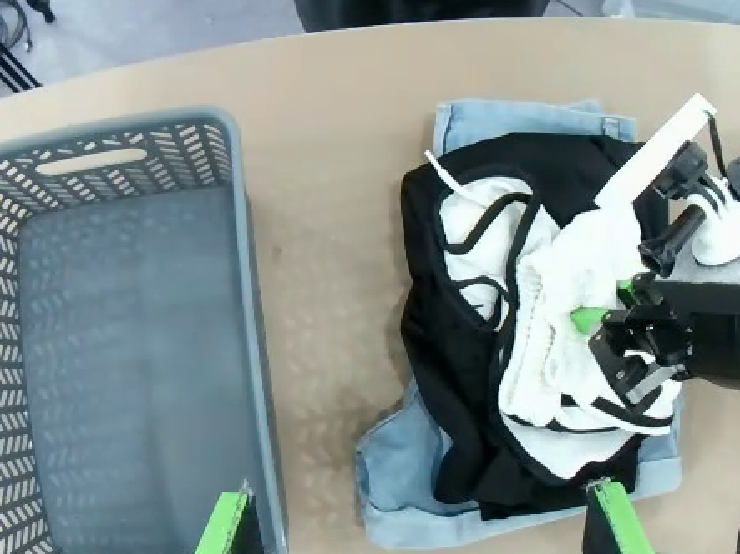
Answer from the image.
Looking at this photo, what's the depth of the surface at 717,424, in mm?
467 millimetres
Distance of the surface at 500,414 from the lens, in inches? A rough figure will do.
16 inches
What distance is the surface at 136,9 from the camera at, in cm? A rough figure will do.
142 centimetres
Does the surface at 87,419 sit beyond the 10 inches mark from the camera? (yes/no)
yes
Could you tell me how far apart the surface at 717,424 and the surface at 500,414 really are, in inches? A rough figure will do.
9 inches
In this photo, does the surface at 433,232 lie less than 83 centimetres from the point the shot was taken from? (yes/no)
yes
